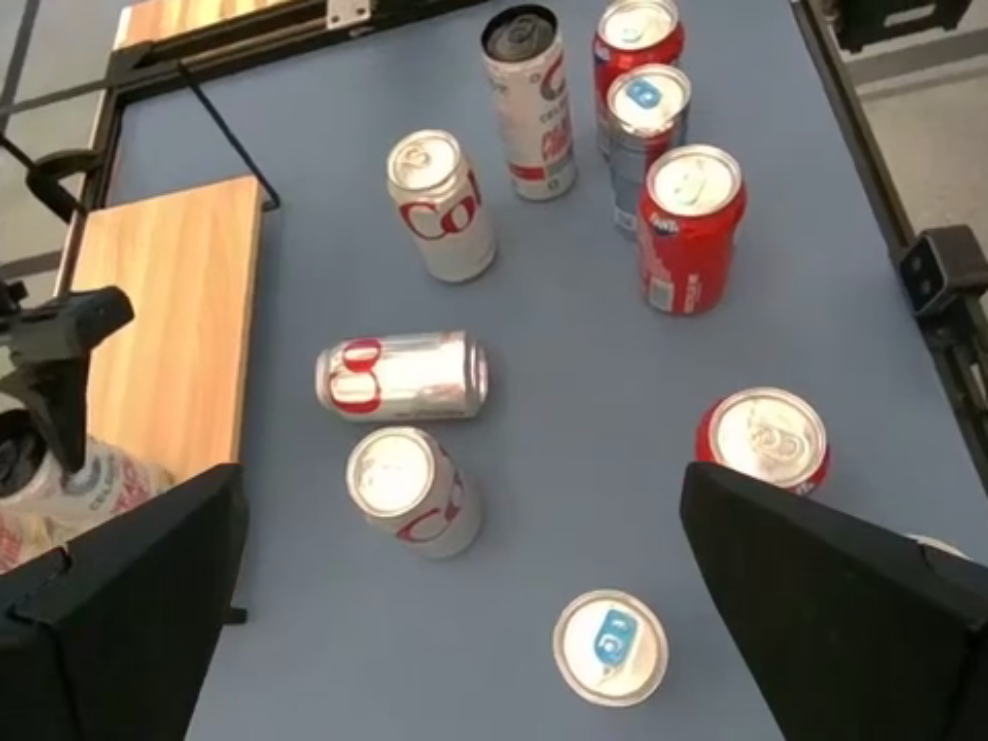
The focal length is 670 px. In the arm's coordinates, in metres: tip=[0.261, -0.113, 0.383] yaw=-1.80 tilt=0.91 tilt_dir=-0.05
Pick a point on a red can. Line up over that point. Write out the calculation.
Red can: at (692, 198)
Going straight down, the gripper lands at: (562, 703)
Error right in the image ≈ 0.122 m
Error up in the image ≈ 0.273 m
Image right, in the arm's axes = (cos(yaw), sin(yaw)) = (cos(-1.80), sin(-1.80)) = (-0.227, -0.974)
Image up, in the arm's axes = (-sin(yaw), cos(yaw)) = (0.974, -0.227)
Move = error right × image right + error up × image up = 0.122 × (-0.227, -0.974) + 0.273 × (0.974, -0.227) = (0.238, -0.181) m
New position = tip + move = (0.261, -0.113) + (0.238, -0.181) = (0.499, -0.294) m
Length of the move = √(0.238² + (-0.181)²) = 0.299 m
Lined up already (within 0.02 m)? 0.299 ≥ 0.02, so no
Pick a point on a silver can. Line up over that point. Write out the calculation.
Silver can: at (431, 173)
Going straight down, the gripper lands at: (562, 703)
Error right in the image ≈ -0.046 m
Error up in the image ≈ 0.341 m
Image right, in the arm's axes = (cos(yaw), sin(yaw)) = (cos(-1.80), sin(-1.80)) = (-0.227, -0.974)
Image up, in the arm's axes = (-sin(yaw), cos(yaw)) = (0.974, -0.227)
Move = error right × image right + error up × image up = -0.046 × (-0.227, -0.974) + 0.341 × (0.974, -0.227) = (0.343, -0.033) m
New position = tip + move = (0.261, -0.113) + (0.343, -0.033) = (0.604, -0.146) m
Length of the move = √(0.343² + (-0.033)²) = 0.345 m
Lined up already (within 0.02 m)? 0.345 ≥ 0.02, so no
